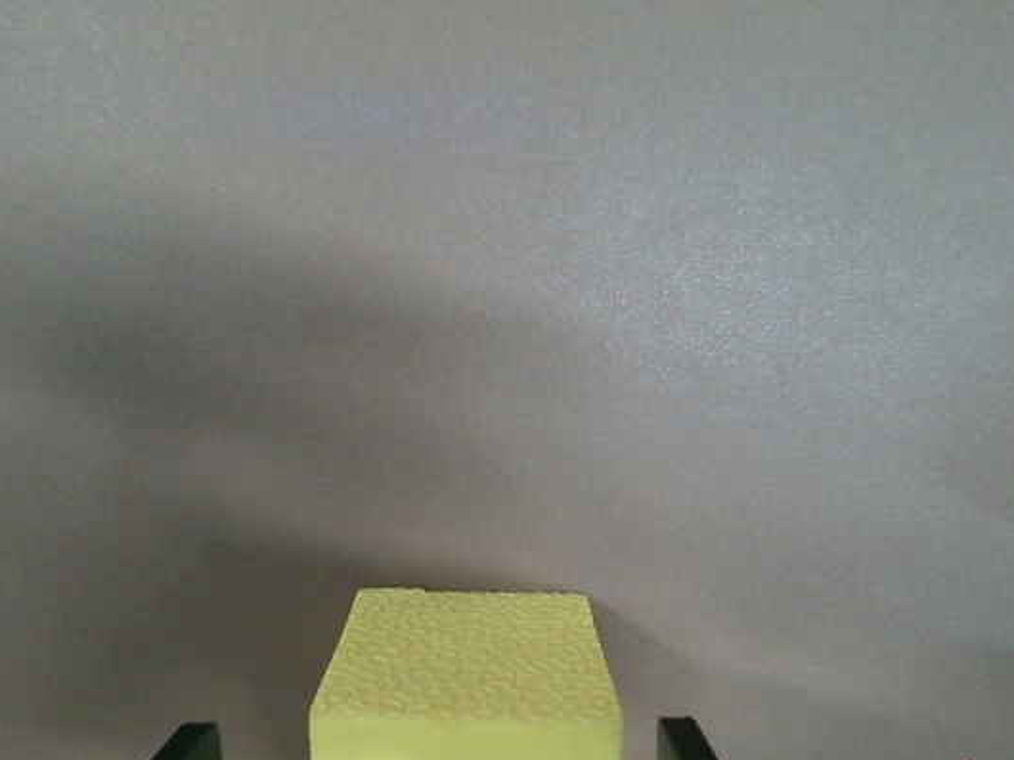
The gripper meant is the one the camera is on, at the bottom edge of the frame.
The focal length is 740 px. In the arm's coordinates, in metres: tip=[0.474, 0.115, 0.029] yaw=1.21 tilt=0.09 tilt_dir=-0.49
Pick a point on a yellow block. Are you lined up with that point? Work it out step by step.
Yellow block: pixel (467, 716)
Spot straight below the gripper: (441, 732)
Offset right in the picture ≈ 0.007 m
Offset up in the picture ≈ 0.018 m
Picture right, in the arm's axes = (cos(yaw), sin(yaw)) = (cos(1.21), sin(1.21)) = (0.353, 0.936)
Picture up, in the arm's axes = (-sin(yaw), cos(yaw)) = (-0.936, 0.353)
Move = offset right × picture right + offset up × picture up = 0.007 × (0.353, 0.936) + 0.018 × (-0.936, 0.353) = (-0.014, 0.013) m
New position = tip + move = (0.474, 0.115) + (-0.014, 0.013) = (0.460, 0.128) m
Length of the move = √((-0.014)² + 0.013²) = 0.019 m
Lined up (within 0.02 m)? 0.019 < 0.02, so yes
